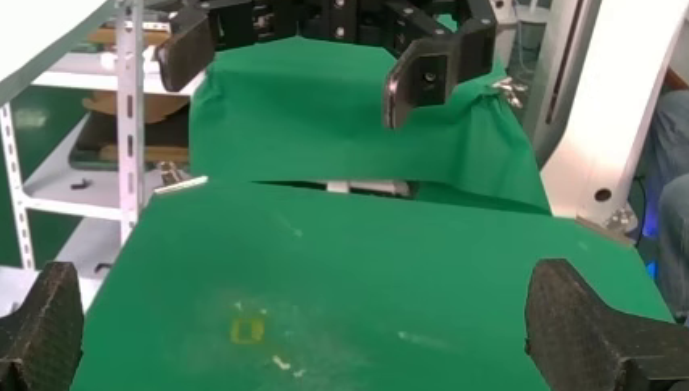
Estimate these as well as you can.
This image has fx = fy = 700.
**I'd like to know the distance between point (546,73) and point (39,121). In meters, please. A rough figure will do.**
2.06 meters

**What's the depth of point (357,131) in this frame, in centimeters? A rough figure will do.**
148 centimeters

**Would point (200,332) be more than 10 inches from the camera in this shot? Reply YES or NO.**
YES

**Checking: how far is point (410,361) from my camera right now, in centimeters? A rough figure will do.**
69 centimeters

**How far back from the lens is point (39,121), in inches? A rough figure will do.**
115 inches

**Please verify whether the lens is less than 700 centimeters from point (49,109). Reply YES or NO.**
YES

